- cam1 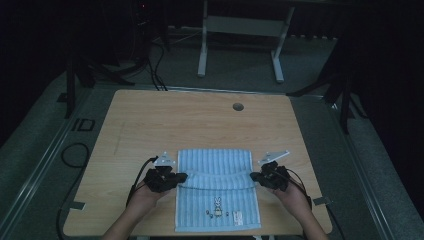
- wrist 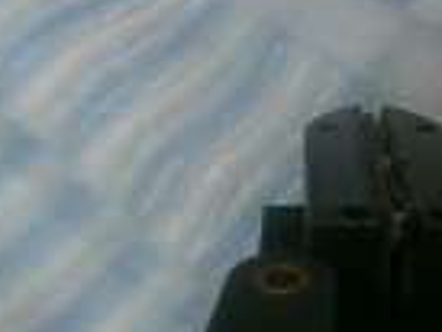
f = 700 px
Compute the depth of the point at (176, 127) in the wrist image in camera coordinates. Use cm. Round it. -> 14 cm
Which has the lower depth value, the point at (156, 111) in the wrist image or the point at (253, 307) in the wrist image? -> the point at (253, 307) in the wrist image
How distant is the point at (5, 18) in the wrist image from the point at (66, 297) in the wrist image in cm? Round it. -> 7 cm
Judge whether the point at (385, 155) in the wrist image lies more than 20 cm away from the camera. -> nope
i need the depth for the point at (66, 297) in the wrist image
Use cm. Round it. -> 14 cm
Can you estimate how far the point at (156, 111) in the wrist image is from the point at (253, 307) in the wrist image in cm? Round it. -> 9 cm
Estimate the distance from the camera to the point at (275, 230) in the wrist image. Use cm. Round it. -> 9 cm
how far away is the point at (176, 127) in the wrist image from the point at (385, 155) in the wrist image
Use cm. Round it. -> 6 cm
